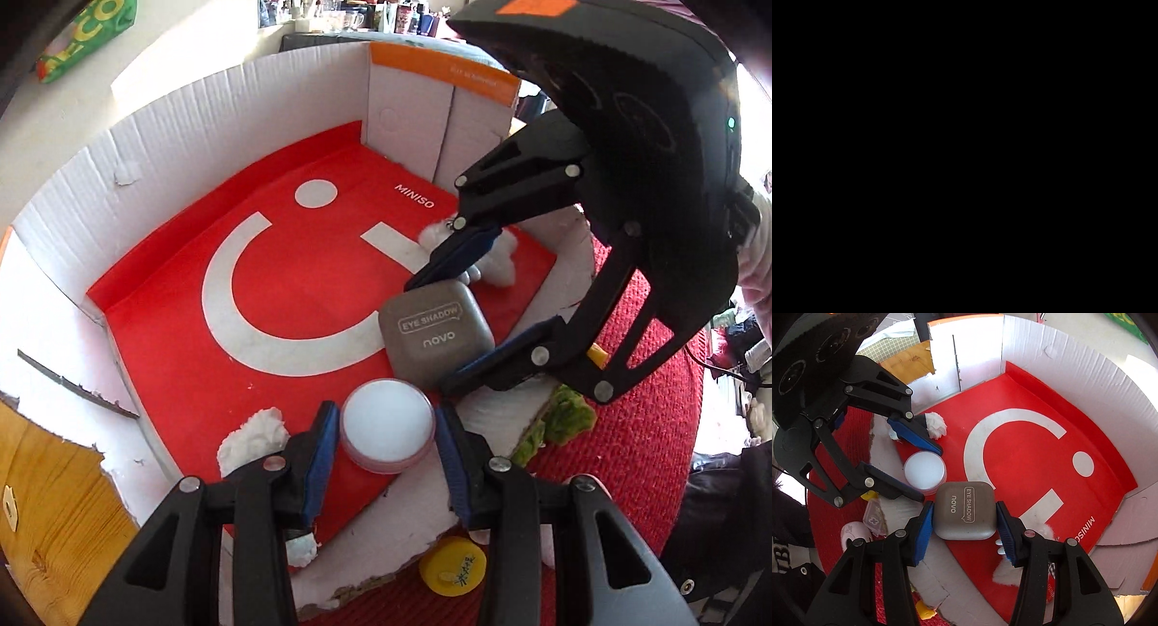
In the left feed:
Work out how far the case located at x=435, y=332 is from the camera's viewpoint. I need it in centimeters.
13.0 centimeters
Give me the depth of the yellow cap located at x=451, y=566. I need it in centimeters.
10.0 centimeters
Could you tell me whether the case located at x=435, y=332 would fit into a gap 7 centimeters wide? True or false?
True
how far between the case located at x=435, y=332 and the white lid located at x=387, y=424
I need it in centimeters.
4.4 centimeters
